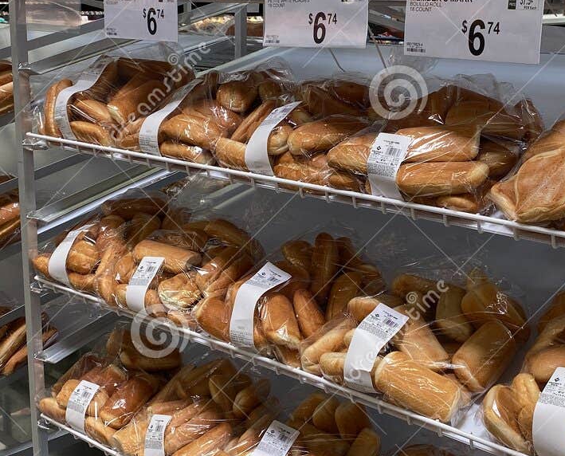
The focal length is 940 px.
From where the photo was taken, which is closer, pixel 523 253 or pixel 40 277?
pixel 523 253

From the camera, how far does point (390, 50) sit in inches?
89.4

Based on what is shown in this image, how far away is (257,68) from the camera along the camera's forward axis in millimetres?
2300

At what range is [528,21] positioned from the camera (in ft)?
4.82

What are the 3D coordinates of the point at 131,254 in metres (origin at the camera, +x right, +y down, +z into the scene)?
(-0.37, 0.07, 2.29)

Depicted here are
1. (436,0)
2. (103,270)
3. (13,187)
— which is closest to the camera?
(436,0)

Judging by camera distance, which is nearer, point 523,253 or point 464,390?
point 464,390

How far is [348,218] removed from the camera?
2.33 m

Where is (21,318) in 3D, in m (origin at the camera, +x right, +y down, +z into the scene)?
(-0.81, 0.28, 2.91)

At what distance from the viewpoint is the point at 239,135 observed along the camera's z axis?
198 cm

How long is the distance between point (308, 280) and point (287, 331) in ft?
0.62

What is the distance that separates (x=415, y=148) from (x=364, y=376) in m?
0.43

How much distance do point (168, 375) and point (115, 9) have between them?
37.9 inches

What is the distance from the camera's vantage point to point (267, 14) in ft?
6.06

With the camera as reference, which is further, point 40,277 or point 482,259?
point 40,277

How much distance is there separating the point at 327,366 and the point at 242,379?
0.56 meters

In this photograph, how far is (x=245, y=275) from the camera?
215cm

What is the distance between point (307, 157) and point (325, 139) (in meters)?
0.05

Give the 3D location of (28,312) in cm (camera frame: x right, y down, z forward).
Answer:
(-69, 23, 255)

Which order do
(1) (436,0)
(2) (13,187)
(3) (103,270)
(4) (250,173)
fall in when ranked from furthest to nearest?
(2) (13,187)
(3) (103,270)
(4) (250,173)
(1) (436,0)

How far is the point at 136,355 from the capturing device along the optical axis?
98.9 inches

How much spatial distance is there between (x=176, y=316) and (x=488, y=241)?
72 centimetres

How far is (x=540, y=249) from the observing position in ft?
6.70
